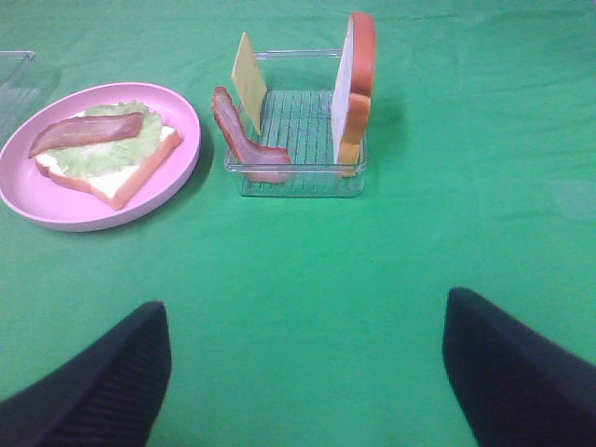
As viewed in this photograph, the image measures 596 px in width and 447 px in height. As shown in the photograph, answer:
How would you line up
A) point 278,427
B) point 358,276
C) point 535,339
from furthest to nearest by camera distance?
point 358,276 > point 278,427 > point 535,339

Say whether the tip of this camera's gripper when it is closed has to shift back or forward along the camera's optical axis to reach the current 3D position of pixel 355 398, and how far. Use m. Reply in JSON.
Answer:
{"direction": "forward", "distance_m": 0.220}

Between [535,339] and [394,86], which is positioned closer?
[535,339]

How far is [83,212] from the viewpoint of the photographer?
45.8 cm

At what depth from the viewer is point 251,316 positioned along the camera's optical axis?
383mm

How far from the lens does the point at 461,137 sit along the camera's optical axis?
0.502 meters

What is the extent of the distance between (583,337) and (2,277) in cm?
48.7

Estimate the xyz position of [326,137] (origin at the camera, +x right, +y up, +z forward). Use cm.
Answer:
(3.1, 7.8, 51.5)

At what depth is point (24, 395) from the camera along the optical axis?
77 millimetres

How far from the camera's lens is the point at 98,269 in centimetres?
42.2

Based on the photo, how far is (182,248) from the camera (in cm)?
43.1

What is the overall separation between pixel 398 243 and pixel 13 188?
0.381m

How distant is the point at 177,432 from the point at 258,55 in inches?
16.22

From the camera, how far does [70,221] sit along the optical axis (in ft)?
1.378

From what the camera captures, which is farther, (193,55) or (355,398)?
(193,55)

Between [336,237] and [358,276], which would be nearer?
[358,276]

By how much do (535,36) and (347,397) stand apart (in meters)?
0.529

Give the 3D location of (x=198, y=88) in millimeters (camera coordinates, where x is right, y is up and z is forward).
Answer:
(-125, 149, 587)

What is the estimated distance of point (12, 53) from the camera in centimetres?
59.5

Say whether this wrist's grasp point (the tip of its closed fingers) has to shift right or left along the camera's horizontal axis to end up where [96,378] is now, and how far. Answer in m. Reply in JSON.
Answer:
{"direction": "left", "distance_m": 0.040}

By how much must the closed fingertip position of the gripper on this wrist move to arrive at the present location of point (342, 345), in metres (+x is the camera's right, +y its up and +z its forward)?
(0.029, -0.068, 0.246)

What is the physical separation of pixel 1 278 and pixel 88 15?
471mm

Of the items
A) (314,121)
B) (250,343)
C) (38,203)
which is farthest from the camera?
(314,121)

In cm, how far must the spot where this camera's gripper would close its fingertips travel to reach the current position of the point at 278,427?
24.2

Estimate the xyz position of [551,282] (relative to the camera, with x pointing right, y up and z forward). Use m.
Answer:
(0.208, -0.062, 0.385)

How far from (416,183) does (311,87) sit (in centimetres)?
19.7

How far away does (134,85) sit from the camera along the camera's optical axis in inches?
21.42
